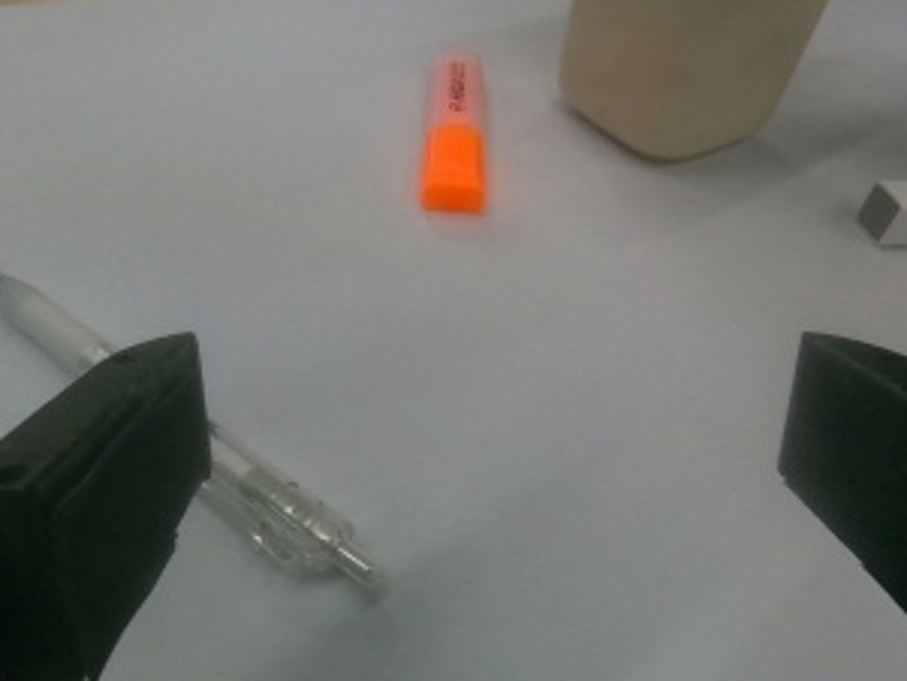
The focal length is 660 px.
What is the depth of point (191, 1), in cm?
36.7
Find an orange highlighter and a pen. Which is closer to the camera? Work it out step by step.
Orange highlighter: at (456, 185), depth ≈ 23.9 cm
Pen: at (296, 528), depth ≈ 15.0 cm
Compare the depths: 15.0 < 23.9
Closer to the camera: pen
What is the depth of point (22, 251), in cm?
21.2
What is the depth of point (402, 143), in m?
0.278
